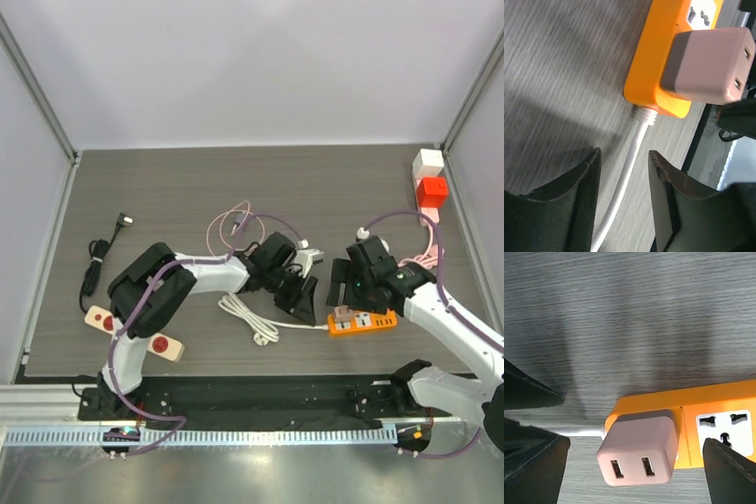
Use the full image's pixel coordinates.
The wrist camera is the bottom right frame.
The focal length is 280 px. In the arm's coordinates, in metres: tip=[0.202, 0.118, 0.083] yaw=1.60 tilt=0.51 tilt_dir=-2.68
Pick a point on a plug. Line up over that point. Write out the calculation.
Plug: at (637, 448)
Going straight down, the gripper lands at: (636, 436)
Offset right in the picture: about 0.004 m
Offset up in the picture: about -0.002 m
Picture right, in the arm's axes = (cos(yaw), sin(yaw)) = (cos(1.60), sin(1.60)) = (-0.029, 1.000)
Picture up, in the arm's axes = (-sin(yaw), cos(yaw)) = (-1.000, -0.029)
Move = offset right * picture right + offset up * picture up = 0.004 * (-0.029, 1.000) + (-0.002) * (-1.000, -0.029) = (0.002, 0.004) m
Goal = tip + move = (0.202, 0.118) + (0.002, 0.004) = (0.204, 0.122) m
Distance to move = sqrt(0.002^2 + 0.004^2) = 0.004 m
Lined up already (within 0.02 m)? 0.004 < 0.02, so yes
